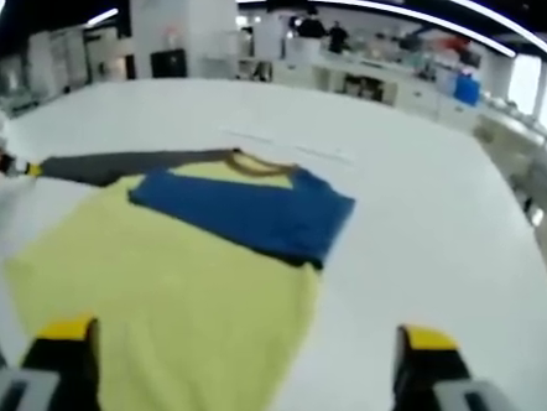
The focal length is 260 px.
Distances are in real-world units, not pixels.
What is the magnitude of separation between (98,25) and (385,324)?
266.10 inches

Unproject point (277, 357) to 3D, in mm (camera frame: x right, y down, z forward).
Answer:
(7, 125, 190)

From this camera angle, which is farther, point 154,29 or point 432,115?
point 154,29

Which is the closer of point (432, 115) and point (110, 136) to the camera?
point (110, 136)

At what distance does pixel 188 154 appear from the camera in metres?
0.471

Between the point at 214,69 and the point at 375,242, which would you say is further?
the point at 214,69

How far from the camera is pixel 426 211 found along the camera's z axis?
1.233 feet

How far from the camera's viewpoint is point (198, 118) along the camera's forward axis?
665 mm

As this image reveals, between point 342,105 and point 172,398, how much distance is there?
0.927m

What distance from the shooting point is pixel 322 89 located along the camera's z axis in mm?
2628

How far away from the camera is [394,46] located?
4.573 m

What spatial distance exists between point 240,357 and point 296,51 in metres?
2.544

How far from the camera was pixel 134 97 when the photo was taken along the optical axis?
943mm

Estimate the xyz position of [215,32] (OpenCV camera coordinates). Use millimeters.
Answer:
(-631, -2094, 2592)

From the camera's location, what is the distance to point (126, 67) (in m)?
2.858

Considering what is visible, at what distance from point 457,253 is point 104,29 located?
6564mm

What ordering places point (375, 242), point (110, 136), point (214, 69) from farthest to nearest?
point (214, 69) → point (110, 136) → point (375, 242)

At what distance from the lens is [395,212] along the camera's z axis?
1.205 ft

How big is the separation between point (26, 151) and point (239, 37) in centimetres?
243.6

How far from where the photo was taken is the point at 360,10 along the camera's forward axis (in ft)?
15.412

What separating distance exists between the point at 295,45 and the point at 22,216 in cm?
248.1

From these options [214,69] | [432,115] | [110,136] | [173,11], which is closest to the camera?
[110,136]

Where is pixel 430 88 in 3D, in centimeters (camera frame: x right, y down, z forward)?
(160.3, -114.7, 208.2)
